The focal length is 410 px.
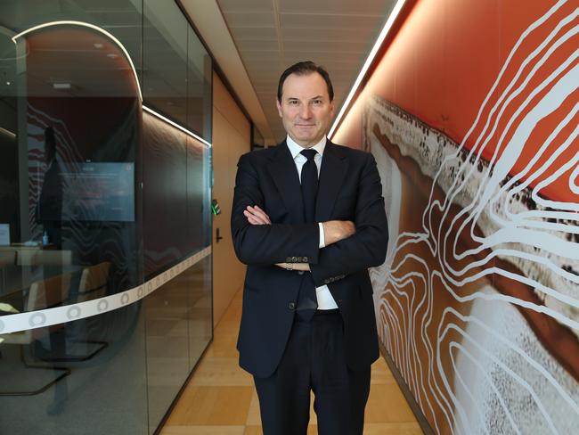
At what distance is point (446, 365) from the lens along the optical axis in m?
2.38

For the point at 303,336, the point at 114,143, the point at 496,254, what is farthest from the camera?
the point at 114,143

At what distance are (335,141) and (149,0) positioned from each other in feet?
17.8

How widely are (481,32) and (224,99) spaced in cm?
410

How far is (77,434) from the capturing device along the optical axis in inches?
85.4

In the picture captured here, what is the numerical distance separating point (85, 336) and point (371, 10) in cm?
318

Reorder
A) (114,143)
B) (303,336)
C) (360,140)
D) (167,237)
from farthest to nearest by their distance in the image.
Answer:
(360,140)
(167,237)
(114,143)
(303,336)

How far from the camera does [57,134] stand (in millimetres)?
1963

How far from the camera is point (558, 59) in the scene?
1412mm

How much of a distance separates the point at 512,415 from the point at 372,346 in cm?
67

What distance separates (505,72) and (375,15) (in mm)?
2043

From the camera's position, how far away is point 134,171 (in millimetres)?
2381

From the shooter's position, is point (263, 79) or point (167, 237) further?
point (263, 79)

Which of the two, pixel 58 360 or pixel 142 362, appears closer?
pixel 58 360

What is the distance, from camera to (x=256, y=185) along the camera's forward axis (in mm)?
1626

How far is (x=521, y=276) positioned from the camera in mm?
1604

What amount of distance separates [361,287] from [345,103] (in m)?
5.23

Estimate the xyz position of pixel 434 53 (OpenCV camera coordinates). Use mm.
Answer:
(965, -1090, 2701)

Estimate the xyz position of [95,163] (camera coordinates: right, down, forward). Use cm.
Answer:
(-103, -29, 216)

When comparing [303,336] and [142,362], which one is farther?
[142,362]

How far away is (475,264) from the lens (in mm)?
2008

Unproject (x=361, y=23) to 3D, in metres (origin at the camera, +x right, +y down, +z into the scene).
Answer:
(0.64, -1.74, 3.63)

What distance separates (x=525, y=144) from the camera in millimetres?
1584
